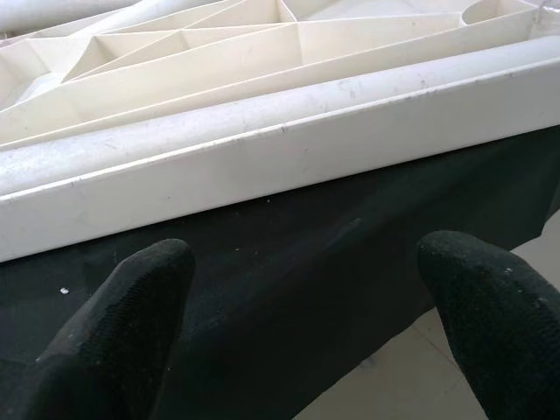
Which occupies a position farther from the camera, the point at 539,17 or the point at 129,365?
the point at 539,17

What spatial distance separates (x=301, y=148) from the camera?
6.32 inches

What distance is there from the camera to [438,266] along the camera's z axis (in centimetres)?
8.9

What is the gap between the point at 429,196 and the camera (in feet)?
0.56

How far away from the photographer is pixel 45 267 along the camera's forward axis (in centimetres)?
17.2

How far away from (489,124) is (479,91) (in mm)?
22

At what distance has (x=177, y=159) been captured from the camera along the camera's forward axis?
156 mm

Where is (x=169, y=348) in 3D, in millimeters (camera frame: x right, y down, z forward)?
(-26, 32, 81)

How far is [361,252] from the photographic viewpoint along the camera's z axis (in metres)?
0.16

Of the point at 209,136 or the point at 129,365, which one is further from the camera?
the point at 209,136

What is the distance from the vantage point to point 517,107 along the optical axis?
6.20 inches

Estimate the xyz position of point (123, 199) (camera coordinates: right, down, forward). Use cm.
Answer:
(-7.3, -0.4, 16.3)

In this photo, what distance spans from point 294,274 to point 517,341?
0.10 meters

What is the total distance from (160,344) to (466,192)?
16.3 cm

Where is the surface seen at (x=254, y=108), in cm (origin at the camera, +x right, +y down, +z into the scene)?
(-1.3, -4.3, 15.4)

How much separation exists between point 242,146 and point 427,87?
0.08 m

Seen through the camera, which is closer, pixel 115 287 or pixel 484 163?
pixel 115 287

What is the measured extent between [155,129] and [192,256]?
0.08 metres

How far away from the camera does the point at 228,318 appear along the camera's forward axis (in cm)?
13.6

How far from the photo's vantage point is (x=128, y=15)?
34.2 cm

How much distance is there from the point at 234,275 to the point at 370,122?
87 mm
